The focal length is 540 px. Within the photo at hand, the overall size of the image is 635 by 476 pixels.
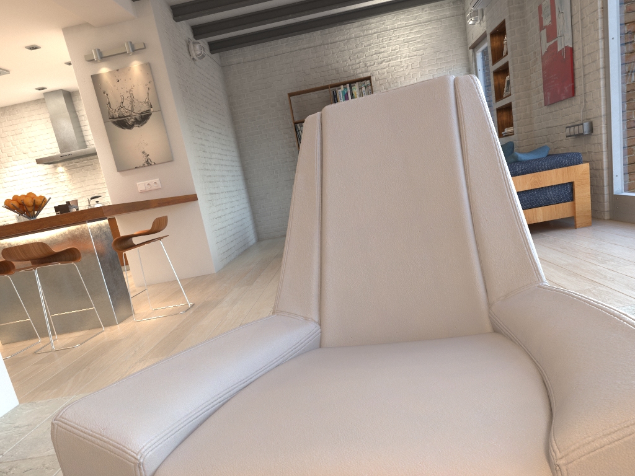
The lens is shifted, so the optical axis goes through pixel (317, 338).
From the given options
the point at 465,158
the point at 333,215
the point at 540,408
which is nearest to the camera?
the point at 540,408

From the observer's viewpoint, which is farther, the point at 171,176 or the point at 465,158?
the point at 171,176

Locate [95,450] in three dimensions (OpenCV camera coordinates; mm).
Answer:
(-366, 184, 893)

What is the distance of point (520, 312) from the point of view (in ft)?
3.64

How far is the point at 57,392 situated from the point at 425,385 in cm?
250

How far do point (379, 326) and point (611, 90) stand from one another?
4350 millimetres

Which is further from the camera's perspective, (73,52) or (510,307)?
(73,52)

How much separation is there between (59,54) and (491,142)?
275 inches

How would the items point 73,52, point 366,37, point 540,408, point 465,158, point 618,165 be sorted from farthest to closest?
point 366,37, point 73,52, point 618,165, point 465,158, point 540,408

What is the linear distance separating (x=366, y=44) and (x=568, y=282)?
7026mm

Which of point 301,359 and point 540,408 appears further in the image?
point 301,359

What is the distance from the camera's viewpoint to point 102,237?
4385mm

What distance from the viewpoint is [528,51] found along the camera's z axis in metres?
6.01

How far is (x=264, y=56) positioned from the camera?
28.5 feet

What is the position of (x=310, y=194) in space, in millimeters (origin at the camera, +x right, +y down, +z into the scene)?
(-19, -375, 1405)

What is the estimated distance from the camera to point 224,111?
27.7ft

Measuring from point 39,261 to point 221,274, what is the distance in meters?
2.30

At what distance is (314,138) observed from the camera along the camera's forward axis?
4.65 ft

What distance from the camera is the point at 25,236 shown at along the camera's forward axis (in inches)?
166

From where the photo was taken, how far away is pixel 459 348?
1.14m

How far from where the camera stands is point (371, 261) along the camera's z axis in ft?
4.41

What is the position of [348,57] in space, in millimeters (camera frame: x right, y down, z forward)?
(501, -4493, 8647)

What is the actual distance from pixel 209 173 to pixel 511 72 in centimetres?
377
